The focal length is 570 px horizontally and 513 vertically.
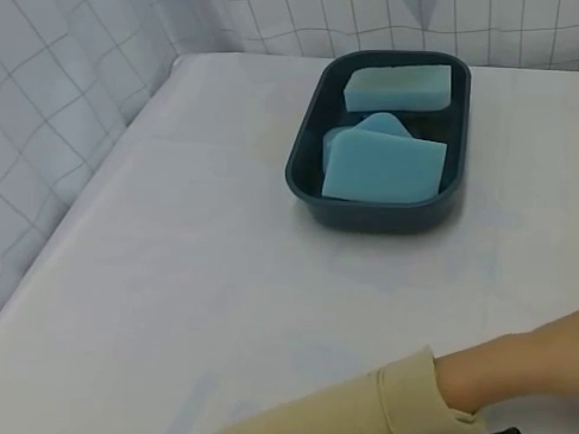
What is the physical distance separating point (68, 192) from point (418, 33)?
0.44 m

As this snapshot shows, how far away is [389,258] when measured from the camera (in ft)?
1.71

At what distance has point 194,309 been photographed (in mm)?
532

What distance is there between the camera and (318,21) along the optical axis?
0.72 m

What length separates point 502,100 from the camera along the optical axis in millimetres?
635

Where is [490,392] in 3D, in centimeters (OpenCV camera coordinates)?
(12.2, 12.1, 35.1)

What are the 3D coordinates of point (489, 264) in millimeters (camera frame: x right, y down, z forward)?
(174, 50, 494)

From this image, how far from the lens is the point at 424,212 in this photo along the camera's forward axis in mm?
551

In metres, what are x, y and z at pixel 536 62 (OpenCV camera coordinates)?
(0.324, -0.229, 0.699)

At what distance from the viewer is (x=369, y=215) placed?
0.56m

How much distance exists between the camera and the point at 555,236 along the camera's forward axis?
498 mm

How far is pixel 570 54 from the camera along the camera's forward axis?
2.223 feet

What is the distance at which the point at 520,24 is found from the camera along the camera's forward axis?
25.64 inches
